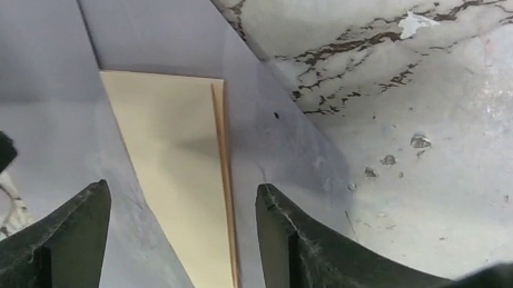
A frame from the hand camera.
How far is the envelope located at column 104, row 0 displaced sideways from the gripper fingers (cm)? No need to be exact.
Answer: Left: 3 cm.
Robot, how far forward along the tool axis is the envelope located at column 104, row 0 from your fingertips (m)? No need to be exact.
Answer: 0.07 m.
